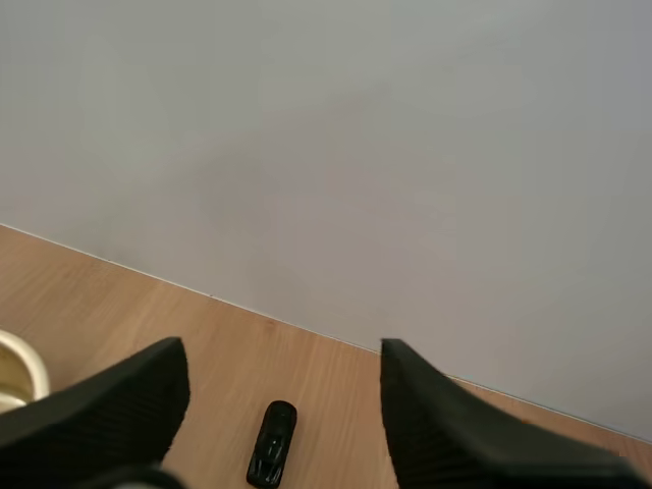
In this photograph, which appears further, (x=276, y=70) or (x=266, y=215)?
(x=266, y=215)

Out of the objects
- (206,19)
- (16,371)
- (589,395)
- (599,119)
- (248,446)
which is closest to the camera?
(599,119)

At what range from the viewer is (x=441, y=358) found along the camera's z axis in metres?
0.388

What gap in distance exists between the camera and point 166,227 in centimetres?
37.2

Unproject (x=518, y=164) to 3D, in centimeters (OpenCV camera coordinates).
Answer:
(11.7, -5.2, 24.3)

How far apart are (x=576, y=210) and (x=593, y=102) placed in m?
0.071

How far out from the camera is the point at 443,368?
39.9 cm

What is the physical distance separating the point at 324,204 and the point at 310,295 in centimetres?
11.1

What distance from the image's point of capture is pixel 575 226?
26.0 cm

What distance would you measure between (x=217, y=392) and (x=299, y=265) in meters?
0.137

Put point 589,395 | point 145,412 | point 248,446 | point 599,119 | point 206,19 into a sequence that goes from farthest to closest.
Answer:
1. point 589,395
2. point 248,446
3. point 206,19
4. point 599,119
5. point 145,412

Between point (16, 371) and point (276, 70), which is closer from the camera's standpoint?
point (276, 70)

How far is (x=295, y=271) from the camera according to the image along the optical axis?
14.29 inches

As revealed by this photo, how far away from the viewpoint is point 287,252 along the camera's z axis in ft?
1.143

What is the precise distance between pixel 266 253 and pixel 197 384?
0.446 ft

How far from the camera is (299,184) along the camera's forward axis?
298mm

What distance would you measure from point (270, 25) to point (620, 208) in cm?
24.1

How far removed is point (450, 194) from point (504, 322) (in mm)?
137

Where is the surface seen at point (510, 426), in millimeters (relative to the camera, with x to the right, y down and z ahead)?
(31, 30, 67)

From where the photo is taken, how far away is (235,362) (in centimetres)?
38.0

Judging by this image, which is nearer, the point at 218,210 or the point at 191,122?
the point at 191,122

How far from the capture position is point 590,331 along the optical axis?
12.44 inches

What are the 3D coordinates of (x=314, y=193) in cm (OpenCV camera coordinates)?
(-1.1, -4.2, 30.0)
